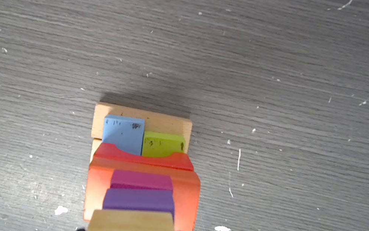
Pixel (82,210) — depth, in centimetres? about 20.5 centimetres
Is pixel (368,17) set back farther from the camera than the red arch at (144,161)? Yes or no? yes
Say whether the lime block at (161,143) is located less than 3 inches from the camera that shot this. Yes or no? no
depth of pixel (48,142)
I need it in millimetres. about 192 millimetres
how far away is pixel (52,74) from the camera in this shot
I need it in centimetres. about 18.5 centimetres
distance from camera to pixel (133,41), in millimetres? about 191 millimetres
